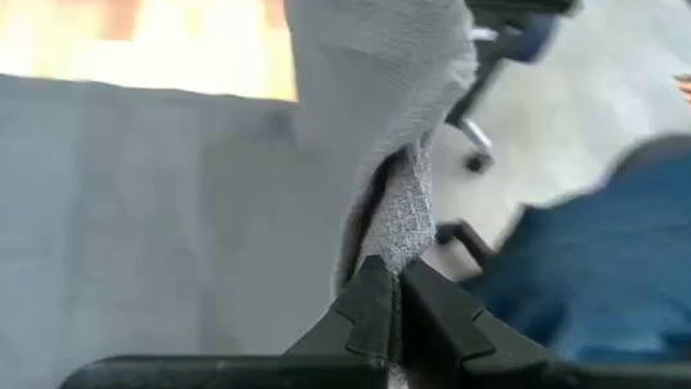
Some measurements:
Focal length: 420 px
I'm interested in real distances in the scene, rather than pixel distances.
- Report the point-to-point distance between point column 459, row 239 and point column 194, row 49.
- about 861mm
- Is point column 194, row 49 or point column 489, row 30 the nearer one?
- point column 194, row 49
- What's the range from the camera to point column 118, row 224?
- about 261mm
- What's the distance to point column 459, row 239 from the camera position?
- about 1062mm
- What's the z-distance of point column 457, row 50 from the camera?
- about 109mm
- What depth does the camera see point column 609, row 14 at?
- about 1725mm
